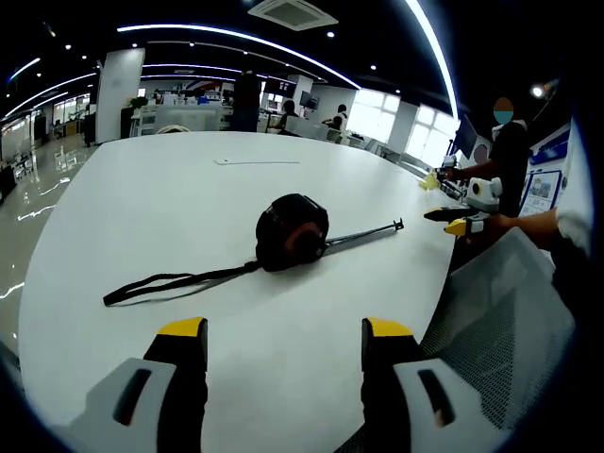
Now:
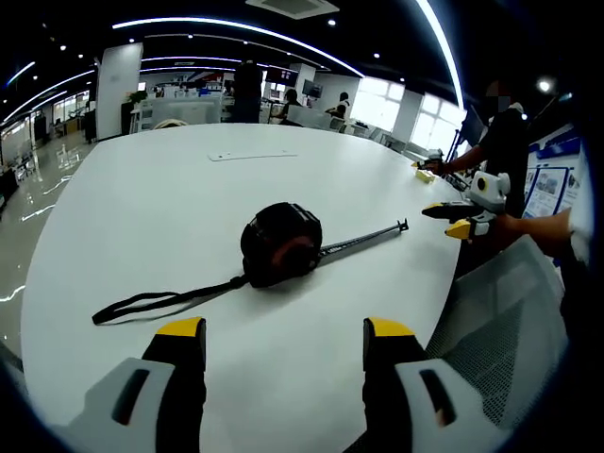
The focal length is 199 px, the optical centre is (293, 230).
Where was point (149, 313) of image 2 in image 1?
[164, 294]
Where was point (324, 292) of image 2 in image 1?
[330, 277]
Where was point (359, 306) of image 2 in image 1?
[362, 291]
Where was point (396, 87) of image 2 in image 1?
[392, 98]
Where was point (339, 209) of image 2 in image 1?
[339, 209]
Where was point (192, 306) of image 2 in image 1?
[207, 287]
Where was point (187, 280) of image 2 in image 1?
[202, 265]
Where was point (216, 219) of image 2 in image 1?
[227, 214]
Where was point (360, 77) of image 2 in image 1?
[357, 89]
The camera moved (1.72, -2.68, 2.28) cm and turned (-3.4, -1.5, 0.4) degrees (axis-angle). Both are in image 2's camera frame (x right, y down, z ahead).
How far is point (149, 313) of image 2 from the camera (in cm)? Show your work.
Same point in image 1: (164, 294)
Lens distortion: too large to triangulate
Depth ~ 14.7 cm
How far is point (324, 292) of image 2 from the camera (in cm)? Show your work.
Same point in image 1: (330, 277)
Lens distortion: small
Corrected for the turn = (330, 277) rotated by (3.4, 1.5, -0.4) degrees = (335, 265)
Parallax in y = 265 - 292 = -27 px
Pixels from centre = 265 - 230 = 35 px
Depth = (focal length * move down - pixels from centre * move ahead) / parallax = (199 * (-2.68) - 35 * 2.28) / (-27) = (-533.32 - 79.8) / (-27) = -613.12 / (-27) = 22.7 cm
